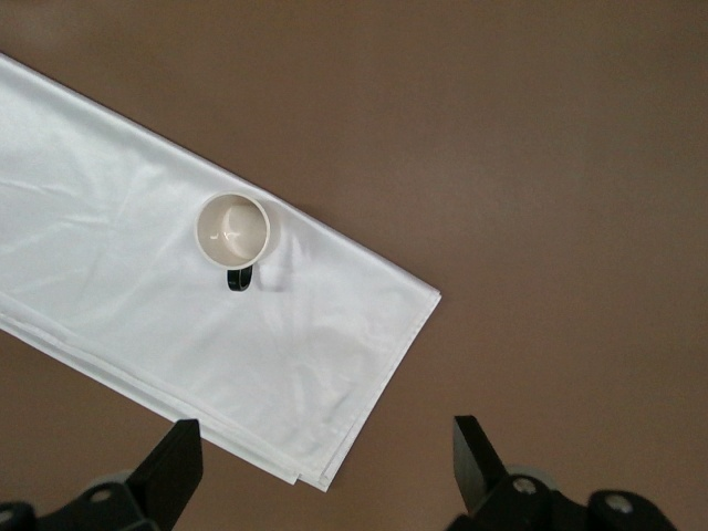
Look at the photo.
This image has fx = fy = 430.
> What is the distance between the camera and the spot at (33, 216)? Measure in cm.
61cm
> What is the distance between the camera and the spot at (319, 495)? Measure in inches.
25in
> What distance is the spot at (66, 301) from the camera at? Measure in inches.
24in
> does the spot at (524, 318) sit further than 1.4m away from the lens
no
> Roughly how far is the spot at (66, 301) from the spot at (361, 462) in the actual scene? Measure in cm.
49cm
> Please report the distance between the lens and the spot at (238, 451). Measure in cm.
62cm
